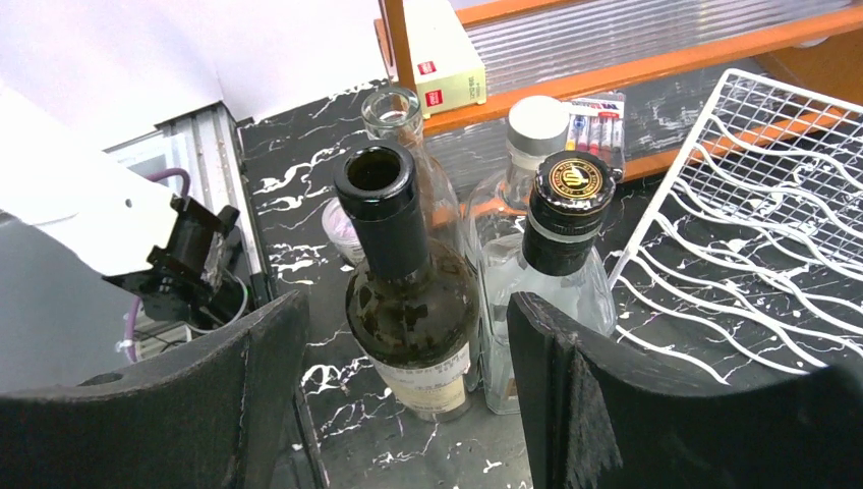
Q1. If I tell someone to run a cable straight from the camera to one object, which needs more cable, the silver cap at <537, 121> or the dark cap at <573, 182>?
A1. the silver cap

Q2. If a visual-servo error is the dark cap at <573, 182>'s pixel position minus the bottle at <411, 301>'s, does the x part of that error point right or left?
A2. right

Q3. If this photo were printed and then turned round through a full circle, which side would the dark cap at <573, 182> be on, left or right?
A3. right

